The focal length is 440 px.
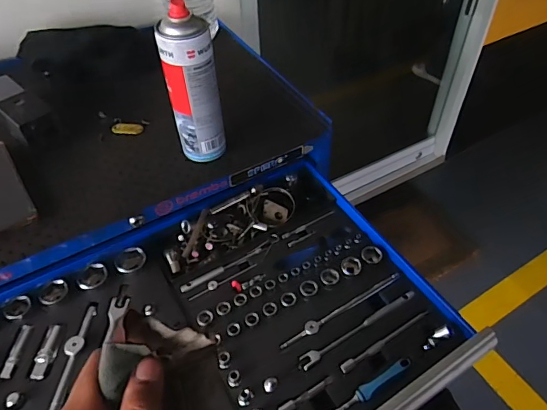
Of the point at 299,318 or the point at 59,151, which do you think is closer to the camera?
the point at 299,318

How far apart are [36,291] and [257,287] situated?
28.8cm

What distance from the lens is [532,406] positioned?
122.3 cm

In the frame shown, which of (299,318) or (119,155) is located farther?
(119,155)

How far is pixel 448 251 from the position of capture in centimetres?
159.5

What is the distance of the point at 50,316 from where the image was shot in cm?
58.1

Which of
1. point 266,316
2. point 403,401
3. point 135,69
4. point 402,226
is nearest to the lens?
point 403,401

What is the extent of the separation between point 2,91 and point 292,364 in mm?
580

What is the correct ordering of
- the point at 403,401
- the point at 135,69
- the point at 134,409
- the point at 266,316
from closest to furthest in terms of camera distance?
the point at 134,409
the point at 403,401
the point at 266,316
the point at 135,69

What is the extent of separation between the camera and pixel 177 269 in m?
0.622

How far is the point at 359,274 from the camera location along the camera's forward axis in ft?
1.979

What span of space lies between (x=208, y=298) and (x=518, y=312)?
140.2 centimetres

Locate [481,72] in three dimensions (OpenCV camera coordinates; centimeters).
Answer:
(112.0, -71.5, 226.9)

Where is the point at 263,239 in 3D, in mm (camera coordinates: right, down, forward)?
(-15, 52, 658)

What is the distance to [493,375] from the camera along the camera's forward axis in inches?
51.08

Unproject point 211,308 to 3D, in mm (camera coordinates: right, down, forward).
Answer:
(-80, 135, 577)

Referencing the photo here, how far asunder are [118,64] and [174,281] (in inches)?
15.82

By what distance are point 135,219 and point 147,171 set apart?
0.074 meters

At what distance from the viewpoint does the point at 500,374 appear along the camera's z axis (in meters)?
1.294

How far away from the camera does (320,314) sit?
0.570 meters

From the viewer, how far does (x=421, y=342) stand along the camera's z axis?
0.542 m

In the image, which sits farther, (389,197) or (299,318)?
(389,197)
